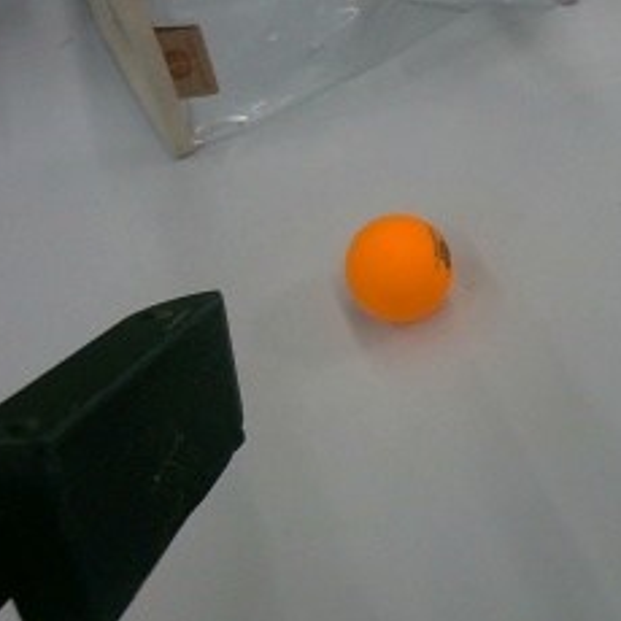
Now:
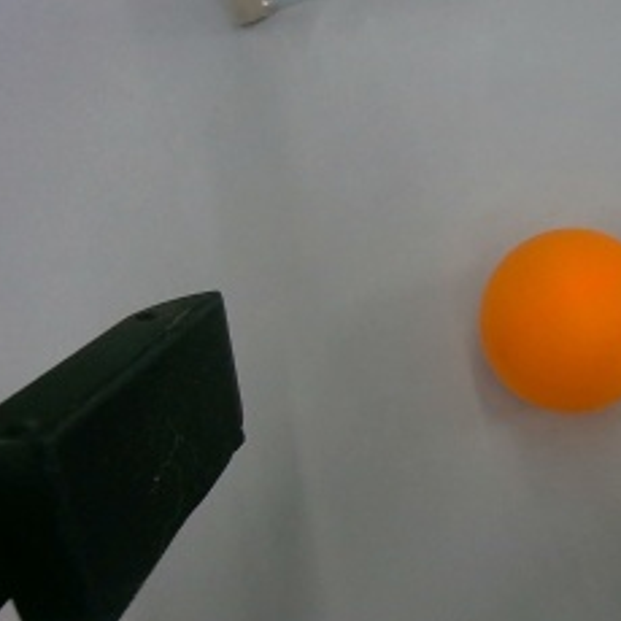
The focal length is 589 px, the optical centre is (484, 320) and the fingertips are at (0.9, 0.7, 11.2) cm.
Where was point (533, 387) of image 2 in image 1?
[380, 301]
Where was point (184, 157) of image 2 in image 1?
[141, 235]
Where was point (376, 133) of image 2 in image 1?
[273, 204]
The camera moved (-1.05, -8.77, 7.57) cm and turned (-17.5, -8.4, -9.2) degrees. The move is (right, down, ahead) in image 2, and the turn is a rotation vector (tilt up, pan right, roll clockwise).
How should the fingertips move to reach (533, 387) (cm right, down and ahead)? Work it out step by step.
Same point in image 1: (380, 301)
Lens distortion: small
Corrected for the turn = (380, 301) rotated by (17.5, 8.4, 9.2) degrees = (484, 105)
Disparity in y = 105 - 387 = -282 px
Pixels from centre = 105 - 320 = -215 px
Depth = (focal length × move down - pixels from centre × move ahead) / disparity = (589 × (-8.77) - (-215) × 7.57) / (-282) = (-5165.53 - (-1627.55)) / (-282) = -3537.98 / (-282) = 12.5 cm
Right of the camera = (x - centre x) × depth / focal length = (533 - 484) × 12.5 / 589 = 1.0 cm
Down from the camera = (y - centre y) × depth / focal length = (387 - 320) × 12.5 / 589 = 1.4 cm
From the fingertips = (right, down, depth) - fingertips = (1.0, 1.4, 12.5) - (0.9, 0.7, 11.2) = (0.1, 0.7, 1.3) cm
Is that point where the fingertips would close? maybe
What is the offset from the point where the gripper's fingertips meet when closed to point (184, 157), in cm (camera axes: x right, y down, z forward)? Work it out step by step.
Same point in image 1: (141, 235)
Lens distortion: small
Corrected for the turn = (141, 235) rotated by (17.5, 8.4, 9.2) degrees = (252, -1)
Disparity in y = -1 - 157 = -158 px
Pixels from centre = -1 - 320 = -321 px
Depth = (focal length × move down - pixels from centre × move ahead) / disparity = (589 × (-8.77) - (-321) × 7.57) / (-158) = (-5165.53 - (-2429.97)) / (-158) = -2735.56 / (-158) = 17.3 cm
Right of the camera = (x - centre x) × depth / focal length = (184 - 484) × 17.3 / 589 = -8.8 cm
Down from the camera = (y - centre y) × depth / focal length = (157 - 320) × 17.3 / 589 = -4.8 cm
From the fingertips = (right, down, depth) - fingertips = (-8.8, -4.8, 17.3) - (0.9, 0.7, 11.2) = (-9.7, -5.5, 6.1) cm
Is that point where the fingertips would close? no
